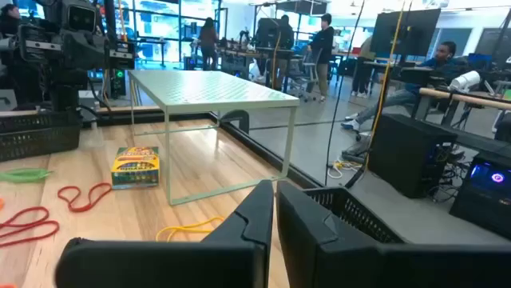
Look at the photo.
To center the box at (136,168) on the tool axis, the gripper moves 206mm left and 128mm down.
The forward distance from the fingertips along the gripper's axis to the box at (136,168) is 292mm.
